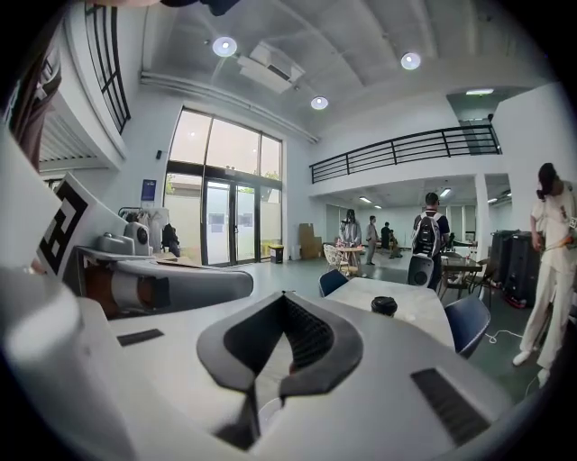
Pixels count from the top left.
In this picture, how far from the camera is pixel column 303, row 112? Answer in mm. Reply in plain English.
Pixel column 303, row 112 lies at roughly 4003 mm from the camera.
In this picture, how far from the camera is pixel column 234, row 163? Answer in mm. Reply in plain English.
Pixel column 234, row 163 lies at roughly 3561 mm from the camera.
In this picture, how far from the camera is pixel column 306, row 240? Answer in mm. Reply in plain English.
Pixel column 306, row 240 lies at roughly 4815 mm from the camera.
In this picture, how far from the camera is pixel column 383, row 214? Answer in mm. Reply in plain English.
Pixel column 383, row 214 lies at roughly 5709 mm from the camera.
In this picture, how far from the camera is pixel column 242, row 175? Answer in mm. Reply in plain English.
Pixel column 242, row 175 lies at roughly 3740 mm from the camera.
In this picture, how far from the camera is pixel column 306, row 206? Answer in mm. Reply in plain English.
Pixel column 306, row 206 lies at roughly 4972 mm from the camera.
